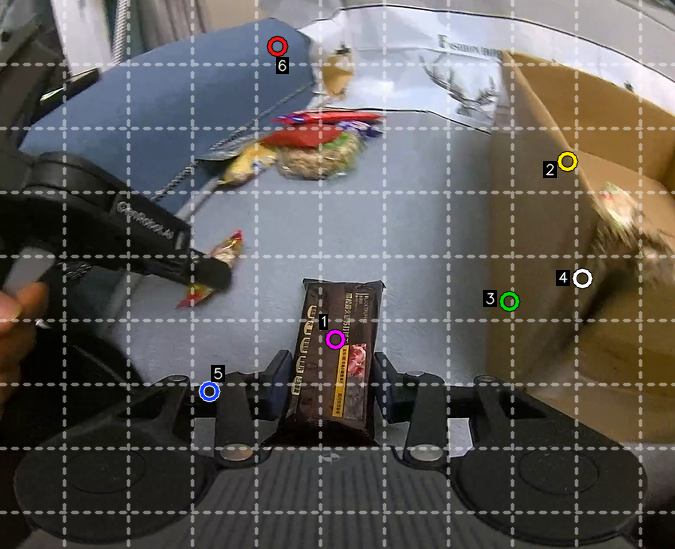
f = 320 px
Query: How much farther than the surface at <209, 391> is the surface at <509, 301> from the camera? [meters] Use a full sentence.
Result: The camera's distance to the surface at <509, 301> is greater than its distance to the surface at <209, 391> by 0.070 m.
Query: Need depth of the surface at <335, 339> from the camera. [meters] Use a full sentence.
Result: From where the picture was taken, the surface at <335, 339> is about 0.141 m away.
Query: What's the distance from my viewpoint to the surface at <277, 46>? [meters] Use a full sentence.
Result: The surface at <277, 46> has a depth from the camera of 0.381 m.
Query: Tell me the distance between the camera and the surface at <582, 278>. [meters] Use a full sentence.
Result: From where the picture was taken, the surface at <582, 278> is about 0.075 m away.
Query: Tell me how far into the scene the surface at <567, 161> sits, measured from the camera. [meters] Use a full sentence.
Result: From where the picture was taken, the surface at <567, 161> is about 0.088 m away.
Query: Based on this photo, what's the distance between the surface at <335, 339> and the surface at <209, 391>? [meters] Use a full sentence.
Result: The surface at <209, 391> lies at a distance from the surface at <335, 339> of about 0.067 m.
